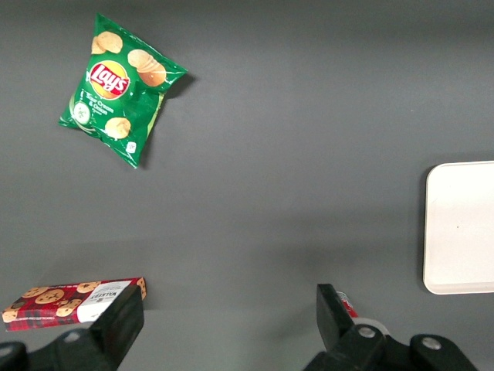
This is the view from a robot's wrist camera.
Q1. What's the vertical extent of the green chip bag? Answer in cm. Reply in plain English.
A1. It's 8.0 cm tall.

